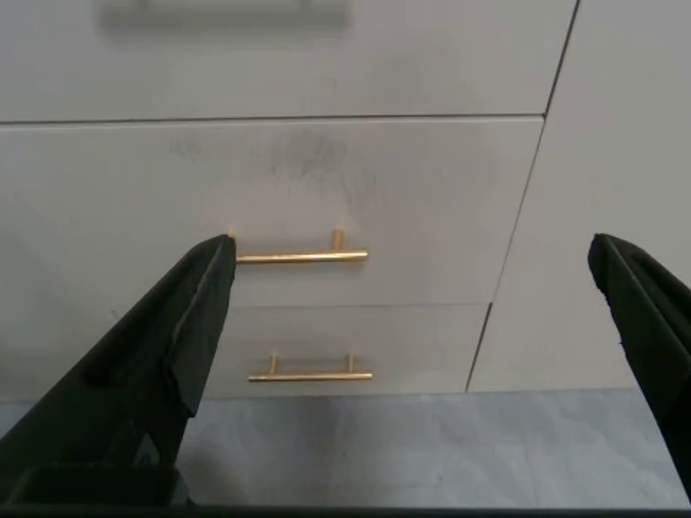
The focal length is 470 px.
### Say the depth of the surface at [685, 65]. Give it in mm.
Approximately 293 mm.

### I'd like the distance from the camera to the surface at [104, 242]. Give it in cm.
43.2 cm.

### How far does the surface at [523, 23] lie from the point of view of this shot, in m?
Roughly 0.277 m from the viewpoint.

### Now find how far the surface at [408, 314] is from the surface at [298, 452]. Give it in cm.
The distance is about 33.0 cm.

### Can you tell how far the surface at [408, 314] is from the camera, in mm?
Somewhere near 524 mm.

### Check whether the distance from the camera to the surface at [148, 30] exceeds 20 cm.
yes

